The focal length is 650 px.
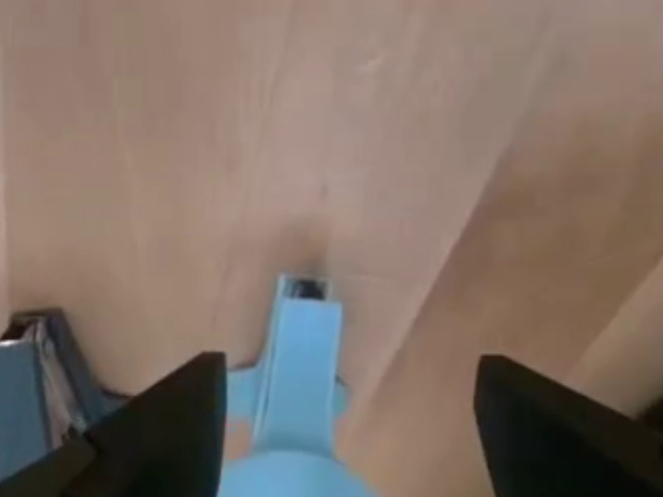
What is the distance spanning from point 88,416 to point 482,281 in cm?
9.7

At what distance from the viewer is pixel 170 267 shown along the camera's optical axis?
0.444 ft

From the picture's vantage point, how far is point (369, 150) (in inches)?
4.82

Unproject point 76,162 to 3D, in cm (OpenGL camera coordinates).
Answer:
(-4.8, 1.6, -11.8)

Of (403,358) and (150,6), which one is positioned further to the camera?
(403,358)

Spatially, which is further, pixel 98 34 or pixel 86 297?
pixel 86 297

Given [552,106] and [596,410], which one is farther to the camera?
[552,106]

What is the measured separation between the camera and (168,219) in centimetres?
12.8

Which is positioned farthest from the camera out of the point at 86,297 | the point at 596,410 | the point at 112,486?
the point at 86,297

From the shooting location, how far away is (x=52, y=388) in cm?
13.6

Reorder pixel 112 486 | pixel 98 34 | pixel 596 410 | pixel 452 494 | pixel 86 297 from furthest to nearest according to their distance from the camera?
1. pixel 452 494
2. pixel 86 297
3. pixel 98 34
4. pixel 596 410
5. pixel 112 486

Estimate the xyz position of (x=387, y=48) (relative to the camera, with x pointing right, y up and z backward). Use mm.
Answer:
(9, 34, -111)

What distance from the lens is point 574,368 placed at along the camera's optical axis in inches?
6.53

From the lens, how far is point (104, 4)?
4.03 inches

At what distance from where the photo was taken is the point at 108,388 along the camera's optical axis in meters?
0.157

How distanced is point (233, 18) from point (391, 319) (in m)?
0.076

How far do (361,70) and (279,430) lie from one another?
75 millimetres

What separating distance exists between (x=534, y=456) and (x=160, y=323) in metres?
0.090

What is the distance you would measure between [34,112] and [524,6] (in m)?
0.085

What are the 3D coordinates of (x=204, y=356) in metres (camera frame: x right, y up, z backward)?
(-0.020, -0.017, -0.102)

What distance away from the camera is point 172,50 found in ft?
0.354

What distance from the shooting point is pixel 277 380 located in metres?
0.136
